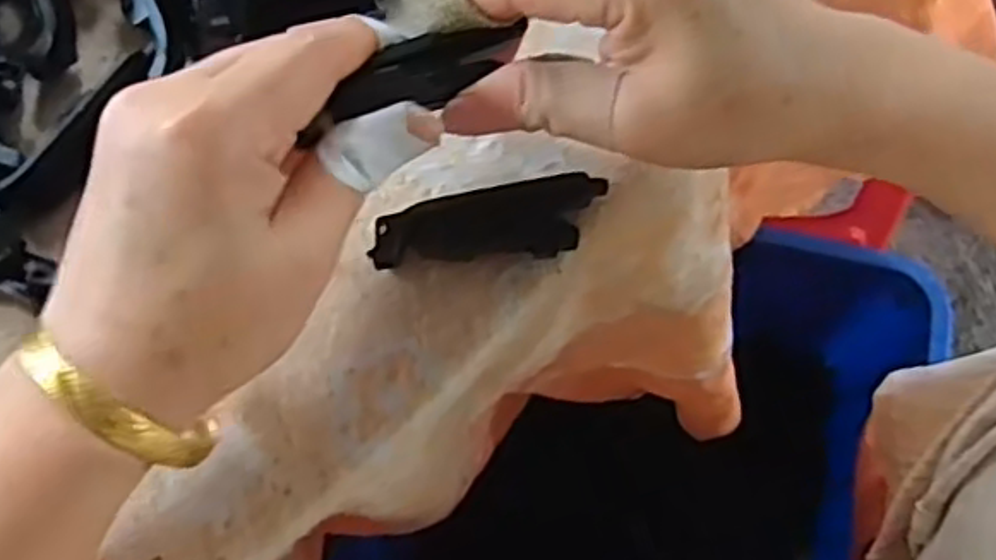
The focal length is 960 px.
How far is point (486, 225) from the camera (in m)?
0.290
